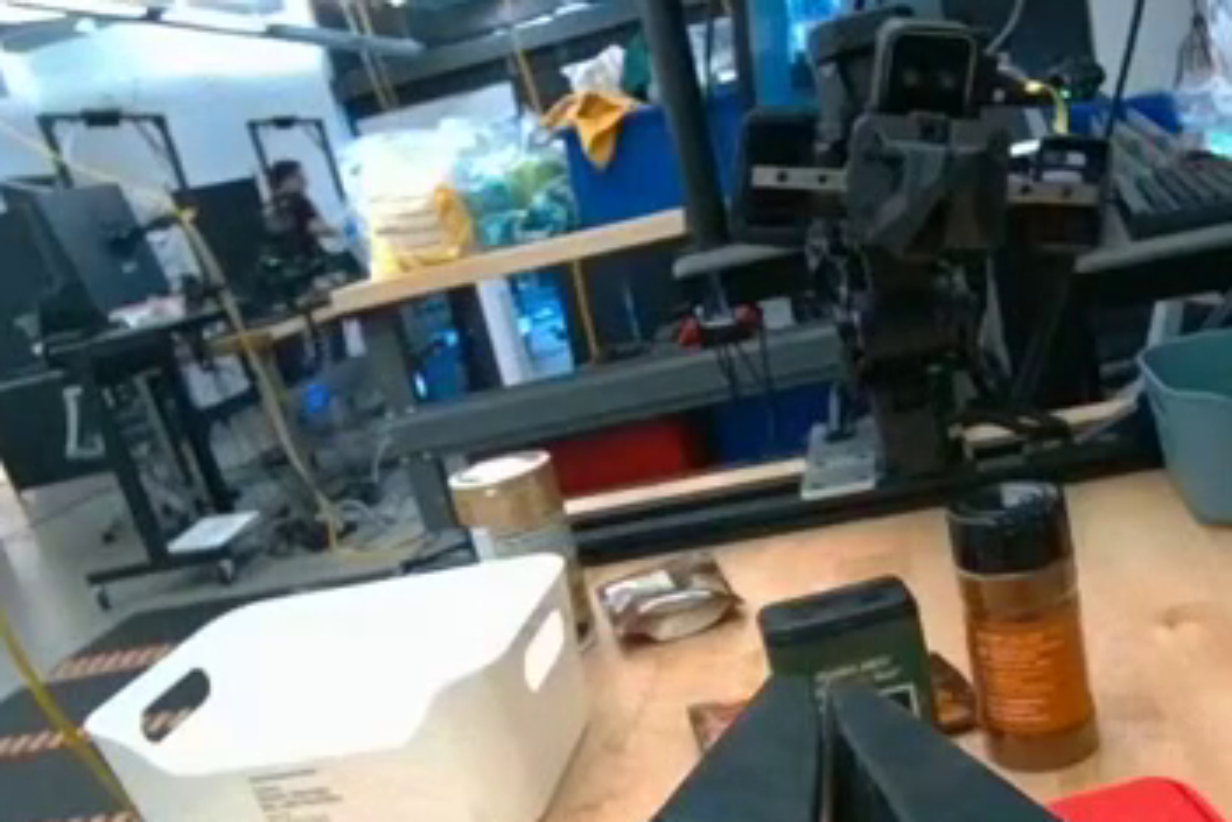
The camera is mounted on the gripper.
A ruler laid along the brown jar at 1006,519 would read about 4.4 inches.
The width of the brown jar at 1006,519 is 1.7 inches.
From the lens, the brown jar at 1006,519 is about 16.1 inches away.
